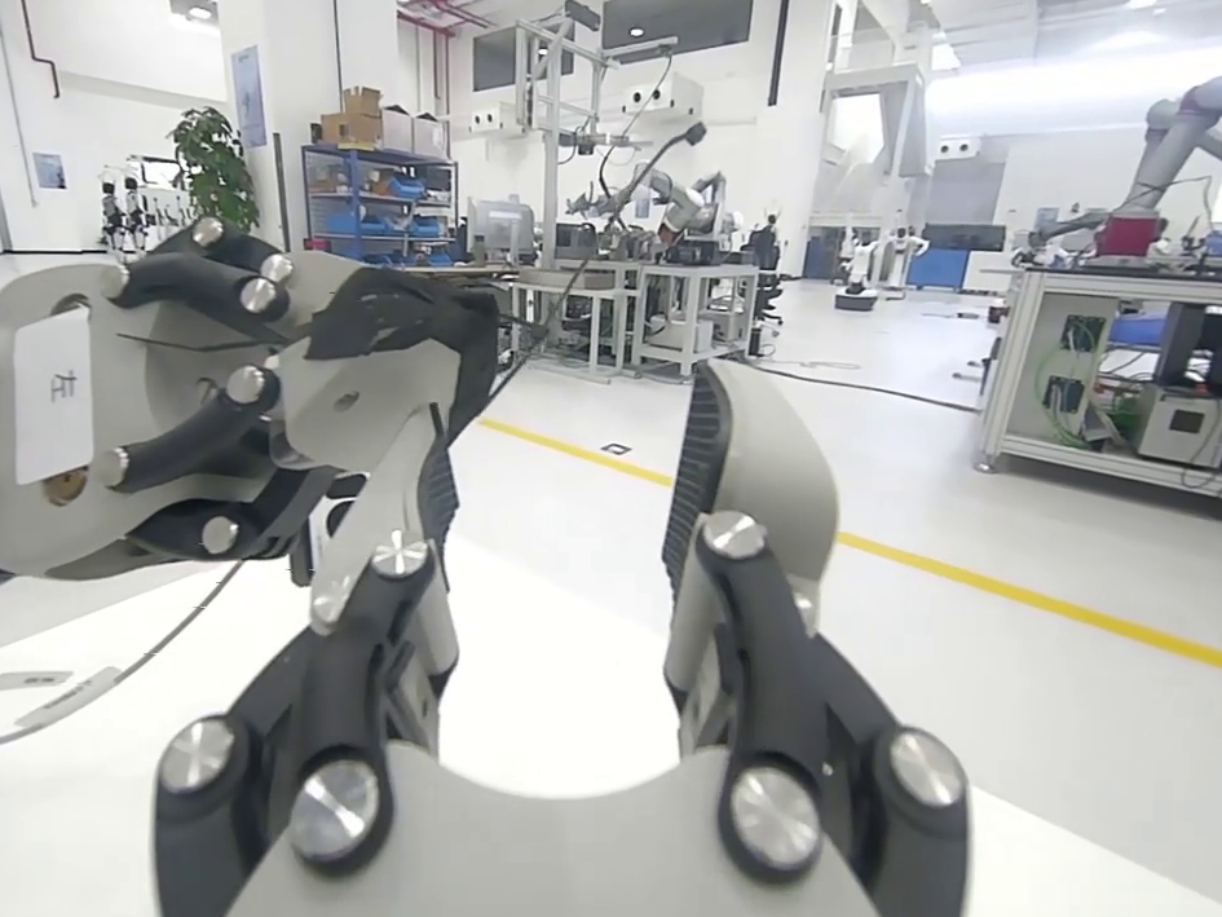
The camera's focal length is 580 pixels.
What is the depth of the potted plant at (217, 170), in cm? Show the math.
Physical span ≈ 48.2 cm
Edges: (183, 182), (244, 162)
Apparent span = √((244 - 183)² + (182 - 162)²) = 64 px
Distance = focal length · physical span / apparent span = 580 · 48.2 / 64 = 436.8 cm
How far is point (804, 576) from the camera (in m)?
0.09
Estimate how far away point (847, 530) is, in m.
2.09
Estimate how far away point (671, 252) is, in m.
3.98
